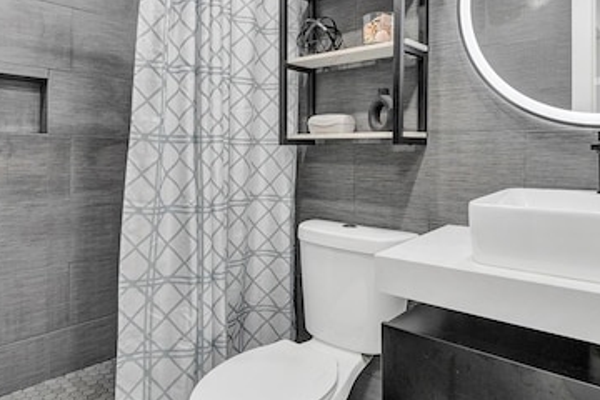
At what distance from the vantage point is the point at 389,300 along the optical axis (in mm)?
1567

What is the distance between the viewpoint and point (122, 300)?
154 centimetres

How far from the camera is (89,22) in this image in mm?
2110

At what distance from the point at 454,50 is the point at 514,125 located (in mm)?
331

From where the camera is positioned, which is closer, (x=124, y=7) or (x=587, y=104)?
(x=587, y=104)

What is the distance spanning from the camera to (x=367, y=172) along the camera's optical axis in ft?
5.81

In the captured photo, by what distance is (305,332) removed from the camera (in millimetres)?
2037

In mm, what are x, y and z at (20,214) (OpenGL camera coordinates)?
(-1208, -53, -1970)

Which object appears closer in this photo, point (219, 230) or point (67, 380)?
point (219, 230)

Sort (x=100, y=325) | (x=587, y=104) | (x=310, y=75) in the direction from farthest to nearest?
1. (x=100, y=325)
2. (x=310, y=75)
3. (x=587, y=104)

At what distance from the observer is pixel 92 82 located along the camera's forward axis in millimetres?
2154

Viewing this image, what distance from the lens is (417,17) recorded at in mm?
1580

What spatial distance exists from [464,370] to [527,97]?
0.84 meters

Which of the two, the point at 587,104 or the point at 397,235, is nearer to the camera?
the point at 587,104

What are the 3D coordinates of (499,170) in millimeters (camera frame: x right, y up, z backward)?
(636, 99, -1451)

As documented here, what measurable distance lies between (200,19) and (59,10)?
2.89ft

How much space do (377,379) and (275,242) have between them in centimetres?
64

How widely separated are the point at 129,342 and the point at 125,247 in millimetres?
309

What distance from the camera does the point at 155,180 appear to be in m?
1.53

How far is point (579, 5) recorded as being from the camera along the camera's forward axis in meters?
1.30

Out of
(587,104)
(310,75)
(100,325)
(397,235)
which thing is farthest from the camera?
(100,325)

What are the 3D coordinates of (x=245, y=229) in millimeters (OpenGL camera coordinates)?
(-223, -112, -1888)

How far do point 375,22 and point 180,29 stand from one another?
695 mm
